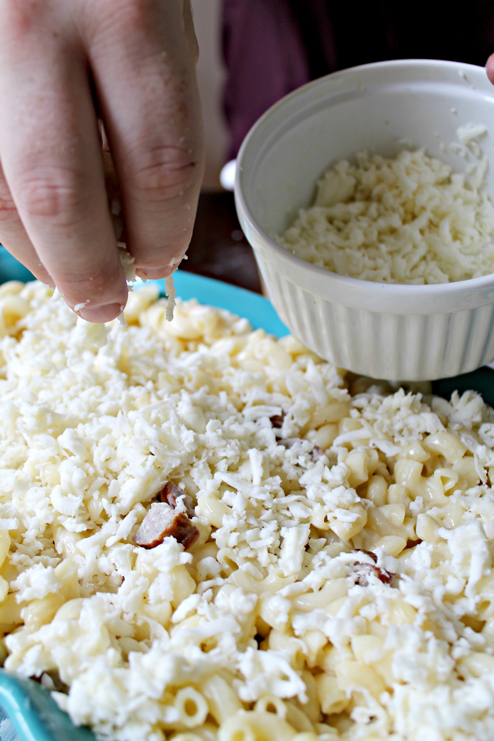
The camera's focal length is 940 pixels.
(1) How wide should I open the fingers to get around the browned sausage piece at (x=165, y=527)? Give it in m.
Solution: My estimate is 0.014 m.
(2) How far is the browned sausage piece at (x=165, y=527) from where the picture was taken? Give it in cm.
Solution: Approximately 31.5 cm.
